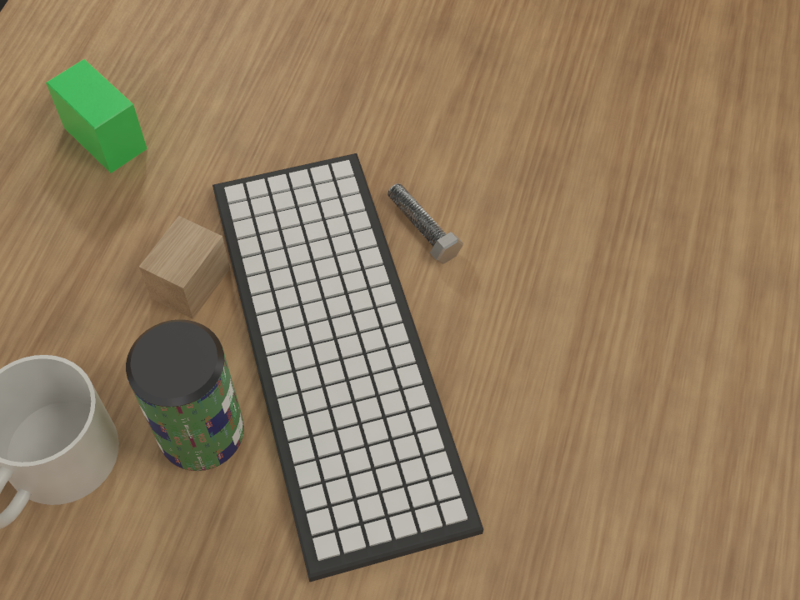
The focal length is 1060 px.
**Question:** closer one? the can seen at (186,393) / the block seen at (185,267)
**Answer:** can

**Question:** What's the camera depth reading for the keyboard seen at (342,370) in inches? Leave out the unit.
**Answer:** 32.7

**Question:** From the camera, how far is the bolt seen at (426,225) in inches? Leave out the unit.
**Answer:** 35.3

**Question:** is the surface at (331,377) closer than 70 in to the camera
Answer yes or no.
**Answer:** Yes.

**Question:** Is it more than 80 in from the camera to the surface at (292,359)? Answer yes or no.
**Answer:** No.

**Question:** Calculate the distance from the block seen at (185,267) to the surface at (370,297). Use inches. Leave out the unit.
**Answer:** 5.9

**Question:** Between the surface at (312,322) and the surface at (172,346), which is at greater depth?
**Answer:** surface at (312,322)

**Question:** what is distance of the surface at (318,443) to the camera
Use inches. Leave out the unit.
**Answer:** 31.3

